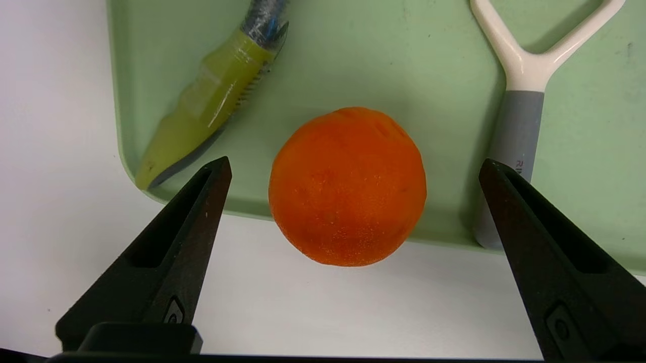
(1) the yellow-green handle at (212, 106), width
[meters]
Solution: ~0.029 meters
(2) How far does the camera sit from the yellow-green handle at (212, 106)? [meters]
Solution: ~0.177 meters
